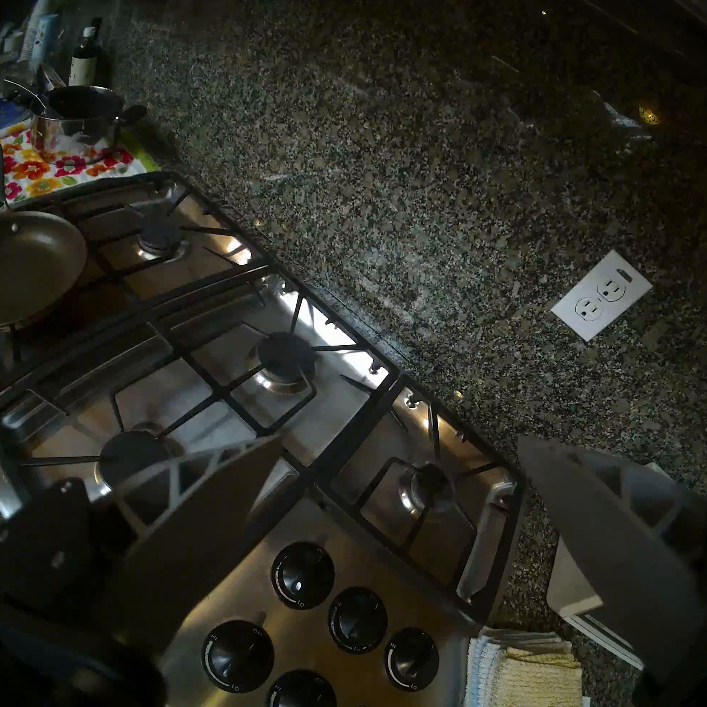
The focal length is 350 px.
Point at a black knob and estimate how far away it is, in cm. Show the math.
Location: (304, 573)
Opposite edges: (274, 590), (332, 561)
Size in the image = √((332 - 274)² + (590 - 561)²) = 65 px
Actual size ≈ 6.6 cm
Depth = focal length · actual size / size in the image = 350 · 6.6 / 65 = 35.5 cm
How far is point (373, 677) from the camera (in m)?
0.306
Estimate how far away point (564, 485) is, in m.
0.088
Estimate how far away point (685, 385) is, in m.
0.429
